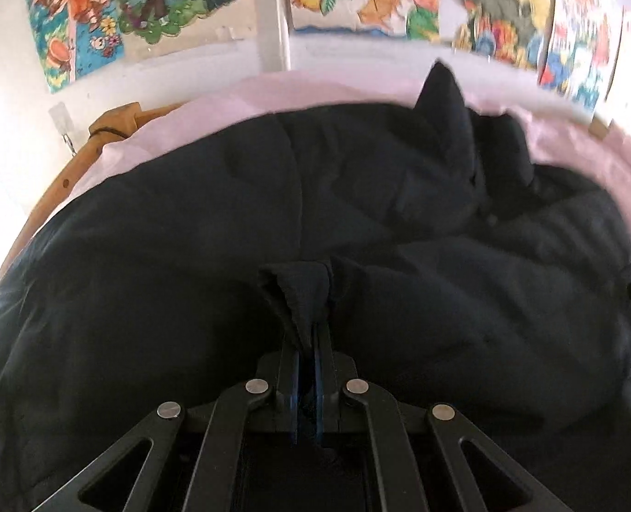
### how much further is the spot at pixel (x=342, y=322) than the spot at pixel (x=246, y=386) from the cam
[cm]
Approximately 5.4 centimetres.

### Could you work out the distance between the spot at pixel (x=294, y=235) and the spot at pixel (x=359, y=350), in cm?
Approximately 8.3 centimetres.

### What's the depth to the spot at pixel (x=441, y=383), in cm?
Approximately 11.8 centimetres.

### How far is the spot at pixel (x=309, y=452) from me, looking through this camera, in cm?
Approximately 9.7 centimetres.

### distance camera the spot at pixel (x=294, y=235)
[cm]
Approximately 17.5 centimetres.

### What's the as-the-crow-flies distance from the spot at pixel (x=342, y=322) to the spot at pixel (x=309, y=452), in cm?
Approximately 6.3 centimetres.

